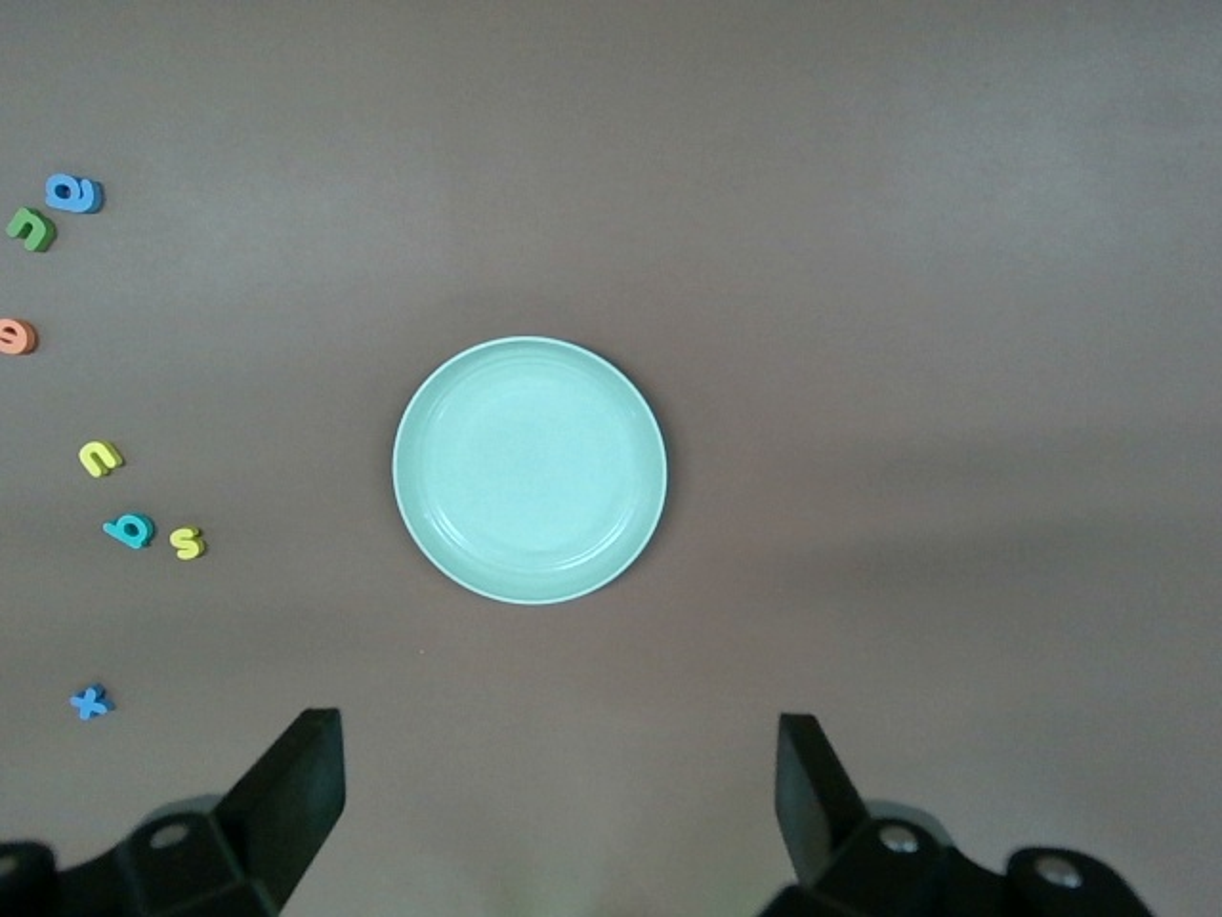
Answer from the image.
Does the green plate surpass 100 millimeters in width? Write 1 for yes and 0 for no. 1
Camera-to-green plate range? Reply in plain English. 554 millimeters or so.
